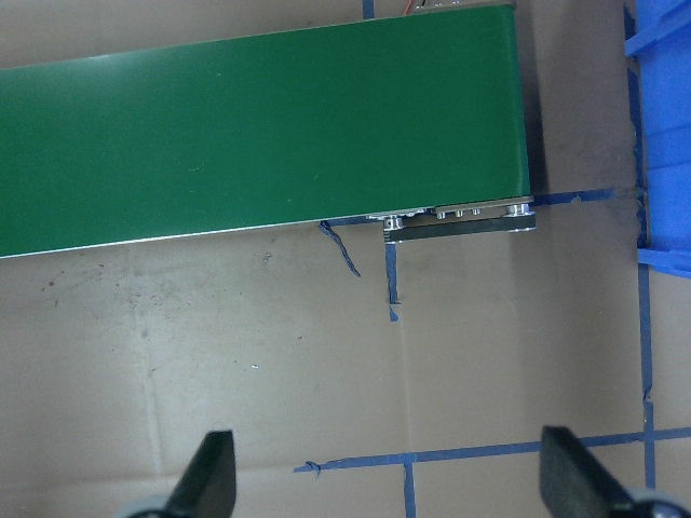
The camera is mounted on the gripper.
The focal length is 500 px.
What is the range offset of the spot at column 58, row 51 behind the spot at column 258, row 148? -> 65 millimeters
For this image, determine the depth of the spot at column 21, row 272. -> 485 millimeters
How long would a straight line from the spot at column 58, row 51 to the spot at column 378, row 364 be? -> 423 millimeters
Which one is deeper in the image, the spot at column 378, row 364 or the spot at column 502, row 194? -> the spot at column 378, row 364
